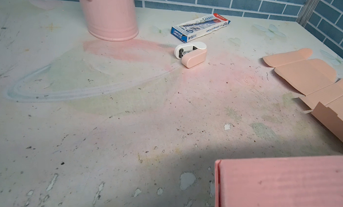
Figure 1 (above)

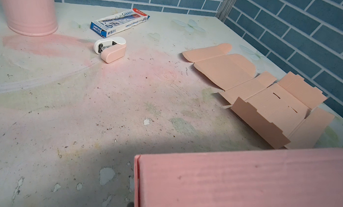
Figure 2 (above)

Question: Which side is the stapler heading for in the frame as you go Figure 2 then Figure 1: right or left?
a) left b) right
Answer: b

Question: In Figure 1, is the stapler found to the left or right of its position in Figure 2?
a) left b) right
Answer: b

